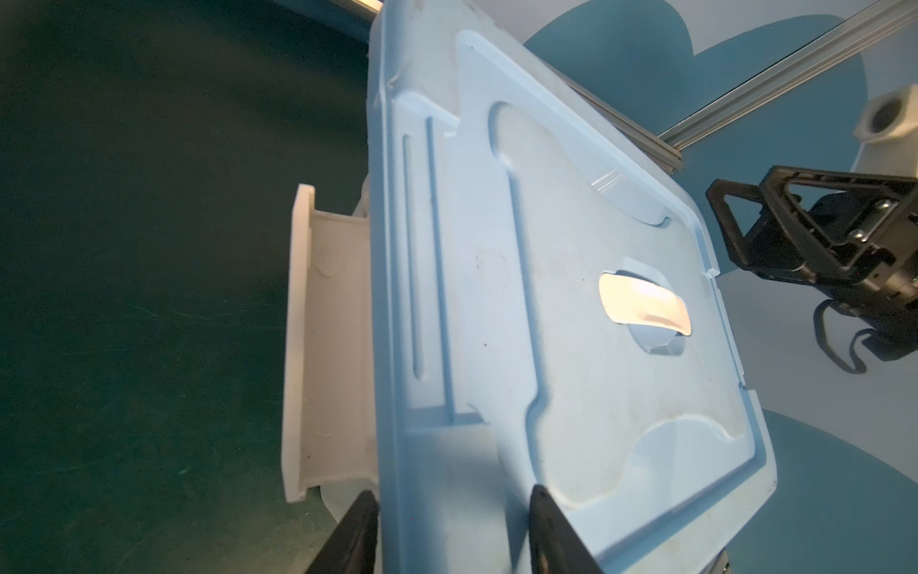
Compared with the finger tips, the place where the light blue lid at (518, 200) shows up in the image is higher.
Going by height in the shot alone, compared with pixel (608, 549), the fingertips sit higher.
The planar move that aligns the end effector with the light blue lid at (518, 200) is 0.028 meters right and 0.064 meters up.
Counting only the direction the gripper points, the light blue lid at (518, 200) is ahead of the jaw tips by 0.072 meters.
